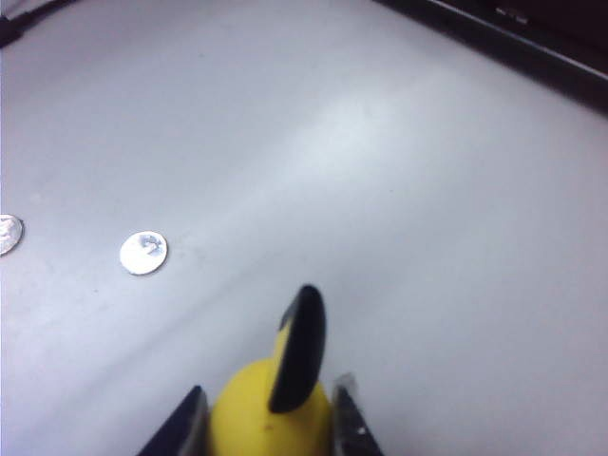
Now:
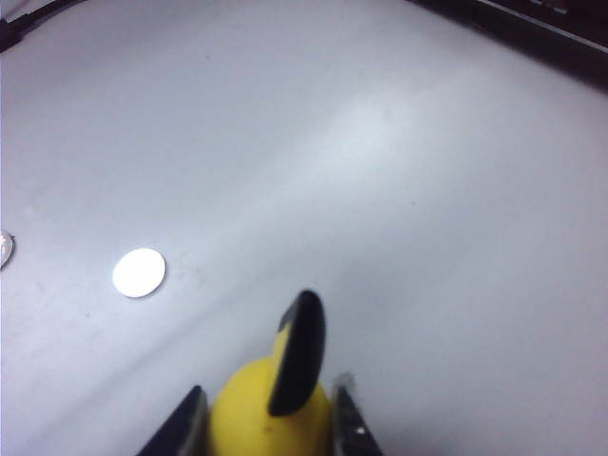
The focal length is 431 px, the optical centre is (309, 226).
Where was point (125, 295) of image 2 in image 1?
[130, 272]
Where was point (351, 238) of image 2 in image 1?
[337, 222]
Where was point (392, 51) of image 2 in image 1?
[373, 54]
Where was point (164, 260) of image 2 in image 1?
[166, 241]
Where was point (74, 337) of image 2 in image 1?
[83, 311]
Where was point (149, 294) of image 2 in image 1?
[153, 271]
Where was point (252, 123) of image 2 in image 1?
[245, 117]
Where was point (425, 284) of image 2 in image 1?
[401, 262]
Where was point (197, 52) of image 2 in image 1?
[192, 51]
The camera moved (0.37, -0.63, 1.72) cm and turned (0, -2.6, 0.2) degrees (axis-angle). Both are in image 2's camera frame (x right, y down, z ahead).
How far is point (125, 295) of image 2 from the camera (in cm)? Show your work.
Same point in image 1: (130, 272)
Lens distortion: small
With the camera's turn undone = (130, 272) rotated by (0, 2.6, -0.2) degrees = (153, 272)
Shift in x = 153 - 125 = 28 px
Pixels from centre = 153 - 309 = -156 px
Depth = (focal length * move right - pixels from centre * move ahead) / shift = (431 * 0.37 - (-156) * 1.72) / 28 = (159.47 - (-268.32)) / 28 = 427.79 / 28 = 15.3 cm
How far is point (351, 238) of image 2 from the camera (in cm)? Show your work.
Same point in image 1: (337, 222)
Lens distortion: small
With the camera's turn undone = (337, 222) rotated by (0, 2.6, -0.2) degrees = (357, 222)
Shift in y = 222 - 238 = -16 px
Pixels from centre = 222 - 226 = -4 px
Depth = (focal length * move down - pixels from centre * move ahead) / shift = (431 * (-0.63) - (-4) * 1.72) / (-16) = (-271.53 - (-6.88)) / (-16) = -264.65 / (-16) = 16.5 cm
